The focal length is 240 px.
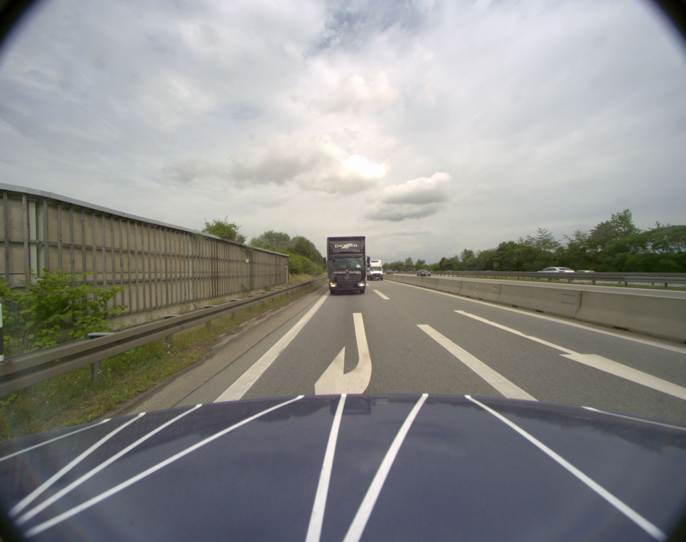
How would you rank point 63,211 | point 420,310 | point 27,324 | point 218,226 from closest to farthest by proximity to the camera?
point 27,324 < point 63,211 < point 420,310 < point 218,226

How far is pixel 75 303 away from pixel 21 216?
1.67 metres

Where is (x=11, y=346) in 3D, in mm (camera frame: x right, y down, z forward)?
(-5433, 1188, 3930)

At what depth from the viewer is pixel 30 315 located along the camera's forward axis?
3851 mm

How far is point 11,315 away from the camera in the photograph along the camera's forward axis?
398 centimetres

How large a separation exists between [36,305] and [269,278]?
1262cm

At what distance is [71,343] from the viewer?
13.3 ft

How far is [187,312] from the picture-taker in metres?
8.11

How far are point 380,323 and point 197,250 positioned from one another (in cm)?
696

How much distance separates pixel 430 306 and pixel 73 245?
10.8 meters

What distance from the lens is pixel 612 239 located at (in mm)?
45231

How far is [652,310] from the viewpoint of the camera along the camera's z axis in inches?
199

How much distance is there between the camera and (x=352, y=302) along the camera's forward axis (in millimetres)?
12245

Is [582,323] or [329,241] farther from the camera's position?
[329,241]

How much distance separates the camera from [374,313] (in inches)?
358

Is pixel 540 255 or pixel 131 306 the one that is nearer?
pixel 131 306

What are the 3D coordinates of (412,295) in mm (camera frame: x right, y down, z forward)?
(4201, 1326, 14865)

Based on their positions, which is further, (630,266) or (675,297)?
(630,266)

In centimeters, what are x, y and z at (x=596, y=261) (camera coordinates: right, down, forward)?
(4809, -223, 4587)

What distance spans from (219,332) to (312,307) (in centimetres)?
504

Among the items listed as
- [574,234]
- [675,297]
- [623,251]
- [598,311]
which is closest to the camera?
[598,311]

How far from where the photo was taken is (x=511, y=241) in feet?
234

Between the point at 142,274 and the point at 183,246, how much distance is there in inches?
70.0
